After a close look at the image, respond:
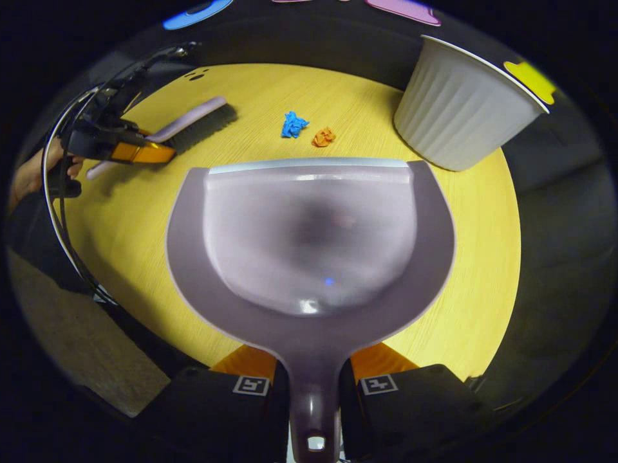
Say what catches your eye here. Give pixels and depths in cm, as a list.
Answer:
- white ribbed garbage bin [461, 119]: 15.8 cm
- crumpled blue scrap [294, 123]: 25.8 cm
- smaller crumpled orange scrap [323, 136]: 25.9 cm
- dustpan [310, 244]: 16.8 cm

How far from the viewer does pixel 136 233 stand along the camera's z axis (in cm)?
21.8

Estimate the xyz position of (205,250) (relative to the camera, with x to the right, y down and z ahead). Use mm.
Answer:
(-90, 18, 161)

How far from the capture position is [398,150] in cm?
27.0

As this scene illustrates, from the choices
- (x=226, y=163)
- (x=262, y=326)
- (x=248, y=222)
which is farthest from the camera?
(x=226, y=163)

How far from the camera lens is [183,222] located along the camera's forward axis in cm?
14.8

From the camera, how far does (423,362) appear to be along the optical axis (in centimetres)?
17.1

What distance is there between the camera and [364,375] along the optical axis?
2.79 inches

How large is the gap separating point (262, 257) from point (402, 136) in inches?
11.44

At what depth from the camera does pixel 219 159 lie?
259 mm

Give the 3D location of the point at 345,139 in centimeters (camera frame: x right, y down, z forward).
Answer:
(5.3, -15.3, 27.1)

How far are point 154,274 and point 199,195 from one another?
0.138 m

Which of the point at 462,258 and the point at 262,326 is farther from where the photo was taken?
the point at 462,258

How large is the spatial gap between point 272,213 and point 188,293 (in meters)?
0.101

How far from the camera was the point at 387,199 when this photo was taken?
0.560 ft

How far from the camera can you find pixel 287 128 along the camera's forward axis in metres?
0.260

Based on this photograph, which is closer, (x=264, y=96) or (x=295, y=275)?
(x=295, y=275)

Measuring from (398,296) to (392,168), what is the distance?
125mm
